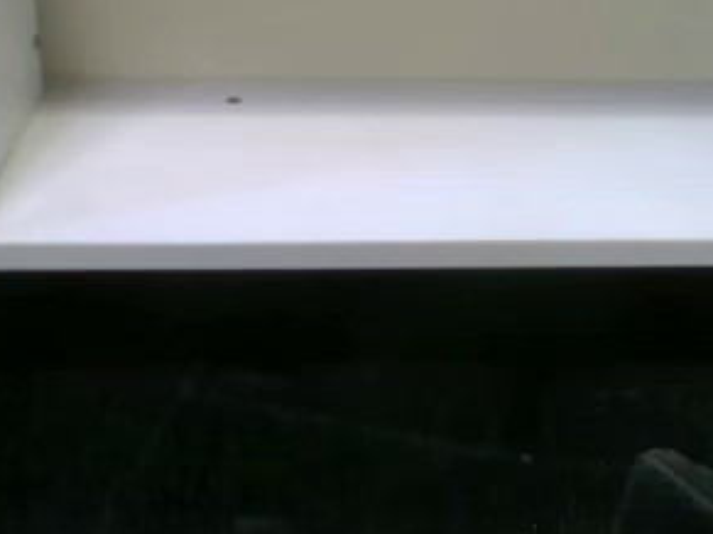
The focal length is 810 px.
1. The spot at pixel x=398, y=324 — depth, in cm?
44.3 centimeters
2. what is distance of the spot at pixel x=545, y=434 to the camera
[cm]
37.6 centimeters
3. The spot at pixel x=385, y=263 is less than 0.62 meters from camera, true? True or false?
True
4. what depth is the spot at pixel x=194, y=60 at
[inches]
17.7 inches
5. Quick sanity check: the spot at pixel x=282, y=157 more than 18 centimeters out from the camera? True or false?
True
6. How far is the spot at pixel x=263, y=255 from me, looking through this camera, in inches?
11.7 inches
